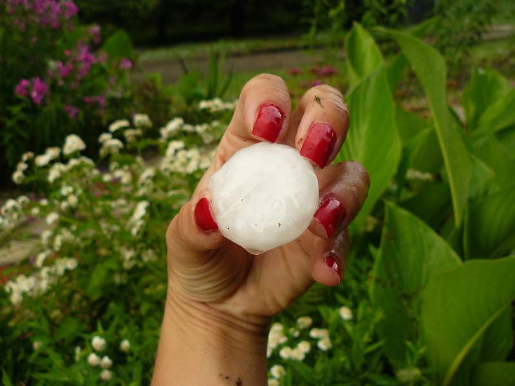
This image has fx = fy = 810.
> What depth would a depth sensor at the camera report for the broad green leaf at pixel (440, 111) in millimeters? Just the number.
946
